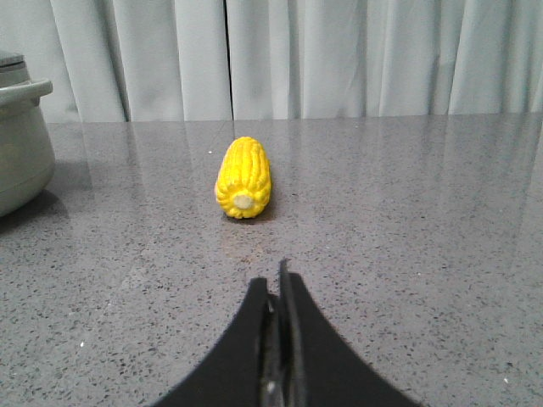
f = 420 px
Query: Using depth, how far is point (75, 287) from the corn at (244, 178)?
A: 10.5 inches B: 6.2 inches
Result: B
Query: How far into the scene is the corn at (244, 178), counting from the camera?
A: 8.3 inches B: 14.5 inches
Result: B
Query: which one is more distant point (75, 287) or point (317, 22)
A: point (317, 22) B: point (75, 287)
Result: A
Query: For the log: distance between point (27, 251) and point (403, 74)?
A: 42.5 inches B: 14.6 inches C: 24.9 inches D: 72.5 inches
Result: C
Query: At what distance from the camera does point (449, 381) appear?
A: 8.2 inches B: 5.8 inches C: 11.7 inches
Result: A
